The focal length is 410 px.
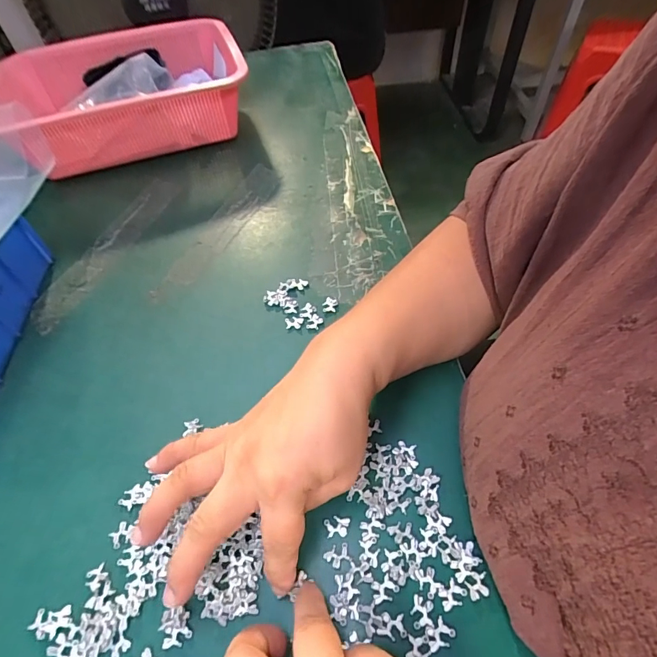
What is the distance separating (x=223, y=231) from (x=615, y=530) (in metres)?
0.402

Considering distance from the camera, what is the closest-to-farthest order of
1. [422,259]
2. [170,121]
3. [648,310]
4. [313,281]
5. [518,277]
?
[648,310]
[518,277]
[422,259]
[313,281]
[170,121]

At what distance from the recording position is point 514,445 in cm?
20.2

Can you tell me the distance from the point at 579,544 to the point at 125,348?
1.142 ft

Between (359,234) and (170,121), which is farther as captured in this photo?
(170,121)

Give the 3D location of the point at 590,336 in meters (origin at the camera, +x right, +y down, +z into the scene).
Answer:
(0.114, 0.004, 0.176)

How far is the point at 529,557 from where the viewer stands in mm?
195

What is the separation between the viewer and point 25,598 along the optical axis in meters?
0.244

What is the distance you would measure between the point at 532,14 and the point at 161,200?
6.510 feet

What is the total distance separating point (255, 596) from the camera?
23.1 centimetres

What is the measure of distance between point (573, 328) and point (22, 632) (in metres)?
0.344

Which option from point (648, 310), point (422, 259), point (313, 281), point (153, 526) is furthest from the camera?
point (313, 281)

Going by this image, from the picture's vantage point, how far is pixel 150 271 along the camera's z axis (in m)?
0.405

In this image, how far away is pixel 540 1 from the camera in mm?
1709

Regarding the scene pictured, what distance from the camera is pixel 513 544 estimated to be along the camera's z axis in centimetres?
20.3

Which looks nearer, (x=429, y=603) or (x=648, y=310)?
(x=648, y=310)

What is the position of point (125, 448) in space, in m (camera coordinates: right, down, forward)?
(-0.149, 0.089, 0.297)

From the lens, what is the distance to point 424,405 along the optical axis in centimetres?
30.0

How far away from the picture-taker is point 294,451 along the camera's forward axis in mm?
203

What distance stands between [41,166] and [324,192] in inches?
12.60

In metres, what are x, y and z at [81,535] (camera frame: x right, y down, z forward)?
(-0.162, 0.136, 0.263)

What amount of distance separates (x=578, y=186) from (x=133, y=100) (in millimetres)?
445

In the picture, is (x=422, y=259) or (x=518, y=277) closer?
(x=518, y=277)
